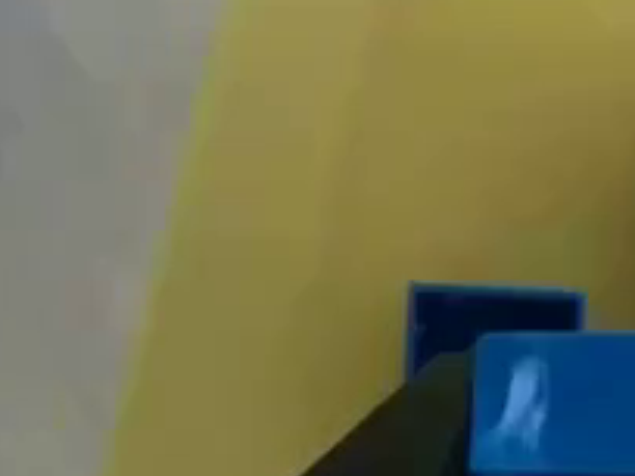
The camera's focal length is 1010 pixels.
<question>How far off is the point at (222, 138) from whoever took this picture?</question>
<answer>0.22 m</answer>
<question>How far off is the point at (561, 116) from whoever took this picture?</question>
<answer>0.21 m</answer>
<question>How far off is the point at (85, 147) from whoever took this picture?</question>
<answer>0.23 m</answer>
<question>How far off is the point at (135, 446) from whoever took this picture?</question>
<answer>0.22 m</answer>
